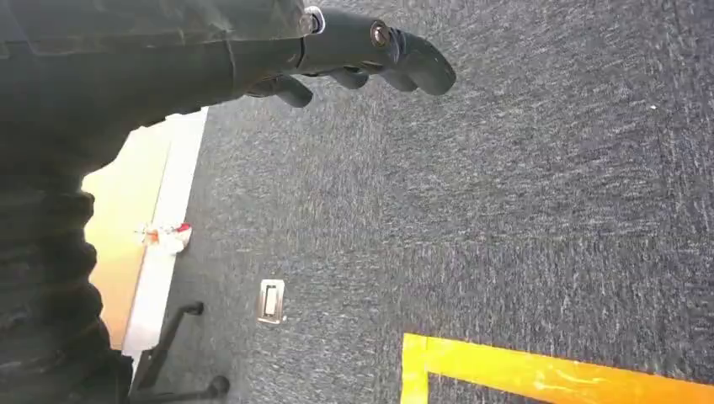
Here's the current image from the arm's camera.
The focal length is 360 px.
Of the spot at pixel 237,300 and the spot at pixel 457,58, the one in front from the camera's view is the spot at pixel 457,58.
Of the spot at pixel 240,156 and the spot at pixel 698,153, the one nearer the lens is the spot at pixel 698,153.
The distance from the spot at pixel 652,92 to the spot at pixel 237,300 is 1082 millimeters.
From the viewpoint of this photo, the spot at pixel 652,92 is 465 millimeters away.
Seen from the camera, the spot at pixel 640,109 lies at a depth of 469 millimeters.
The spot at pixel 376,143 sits 821 millimeters from the camera.
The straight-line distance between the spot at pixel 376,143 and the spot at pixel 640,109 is 485 millimeters.
